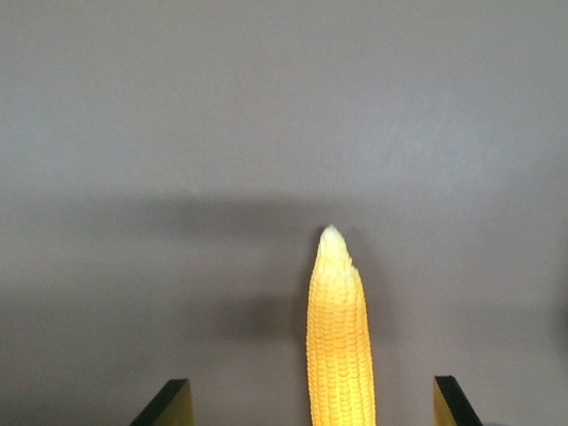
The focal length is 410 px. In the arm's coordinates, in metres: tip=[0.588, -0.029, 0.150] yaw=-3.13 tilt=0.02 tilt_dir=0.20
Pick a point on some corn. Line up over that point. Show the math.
Corn: at (339, 346)
Going straight down, the gripper lands at: (325, 307)
Gap right in the image ≈ 0.009 m
Gap up in the image ≈ -0.026 m
Image right, in the arm's axes = (cos(yaw), sin(yaw)) = (cos(-3.13), sin(-3.13)) = (-1.000, -0.012)
Image up, in the arm's axes = (-sin(yaw), cos(yaw)) = (0.012, -1.000)
Move = gap right × image right + gap up × image up = 0.009 × (-1.000, -0.012) + (-0.026) × (0.012, -1.000) = (-0.009, 0.026) m
New position = tip + move = (0.588, -0.029) + (-0.009, 0.026) = (0.579, -0.003) m
Distance to move = √((-0.009)² + 0.026²) = 0.028 m
Lined up to begin with (within 0.02 m)? 0.028 ≥ 0.02, so no
